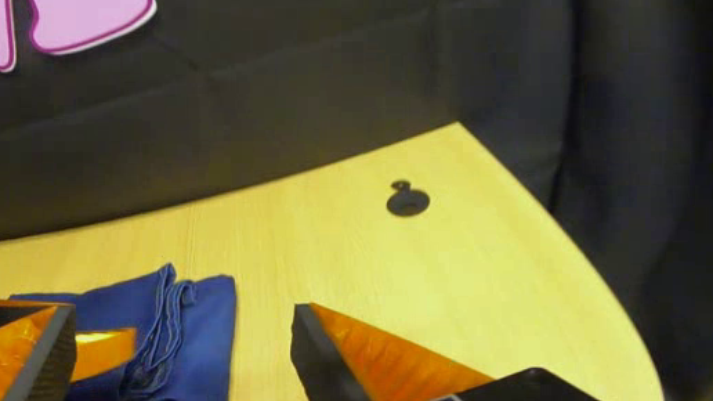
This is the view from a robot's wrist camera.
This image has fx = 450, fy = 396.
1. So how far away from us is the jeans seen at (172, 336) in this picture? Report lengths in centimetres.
Somewhere near 42.5 centimetres.
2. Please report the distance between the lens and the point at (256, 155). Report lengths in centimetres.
About 59.9 centimetres from the camera.
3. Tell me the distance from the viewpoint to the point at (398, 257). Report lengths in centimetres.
Maybe 52.4 centimetres.
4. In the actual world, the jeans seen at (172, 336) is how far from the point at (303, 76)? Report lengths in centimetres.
About 38.1 centimetres.
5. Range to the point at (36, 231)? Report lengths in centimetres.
The depth is 56.8 centimetres.
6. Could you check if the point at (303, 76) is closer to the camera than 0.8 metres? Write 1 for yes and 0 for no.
1
